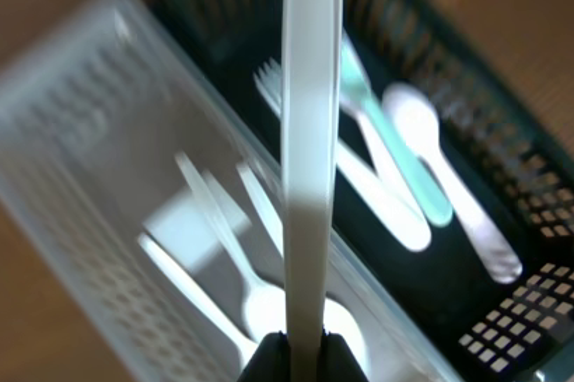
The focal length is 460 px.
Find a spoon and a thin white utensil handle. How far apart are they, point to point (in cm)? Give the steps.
Spoon: pixel (410, 111), depth ≈ 32.1 cm
Thin white utensil handle: pixel (205, 200), depth ≈ 32.7 cm
Difference across the image ≈ 15.9 cm
Depth difference = 32.7 - 32.1 = 0.6 cm
Distance = √(difference across the image² + depth difference²) = √(15.9² + 0.6²) = 15.9 cm
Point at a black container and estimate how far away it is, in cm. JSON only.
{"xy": [515, 333], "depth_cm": 26.4}
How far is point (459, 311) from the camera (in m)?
0.314
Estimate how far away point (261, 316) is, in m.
0.320
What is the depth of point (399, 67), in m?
0.322
